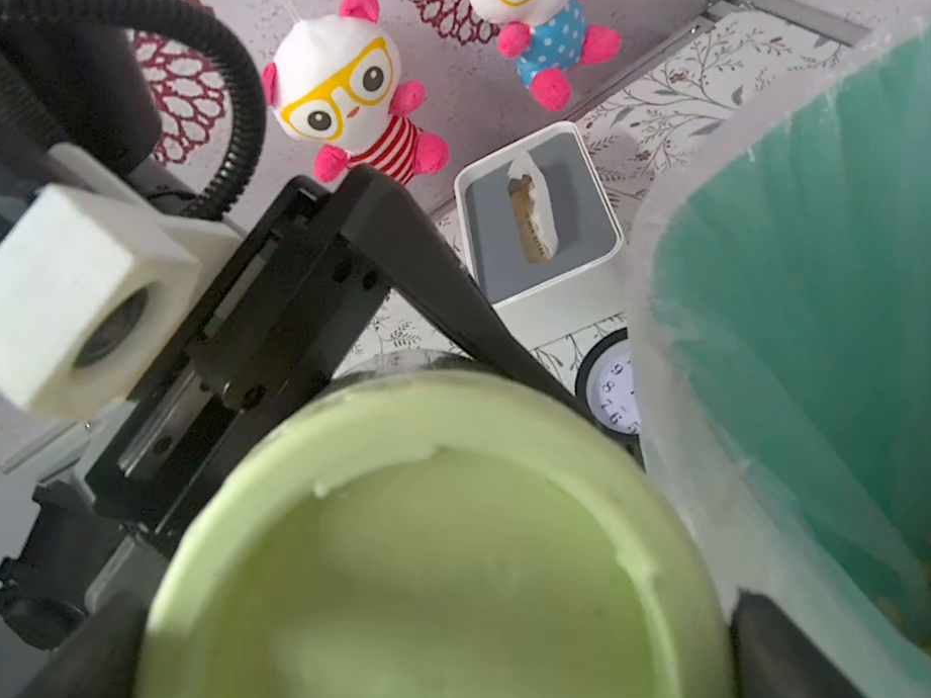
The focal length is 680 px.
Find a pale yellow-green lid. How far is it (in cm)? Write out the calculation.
Pixel: (438, 659)
Opposite edges: (149, 621), (723, 621)
Size in pixels = 723 − 149 = 574 px
Physical size ≈ 7.0 cm
Depth = focal length × physical size ÷ size in pixels = 680 × 7.0 ÷ 574 = 8.3 cm
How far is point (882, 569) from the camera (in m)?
0.292
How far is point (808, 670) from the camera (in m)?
0.079
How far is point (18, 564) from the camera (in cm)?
43.1
